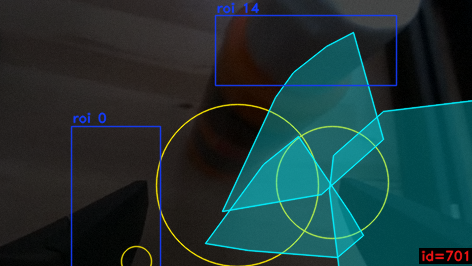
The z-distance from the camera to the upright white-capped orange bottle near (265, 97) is 66mm.
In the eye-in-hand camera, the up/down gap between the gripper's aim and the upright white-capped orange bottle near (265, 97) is 42mm up.
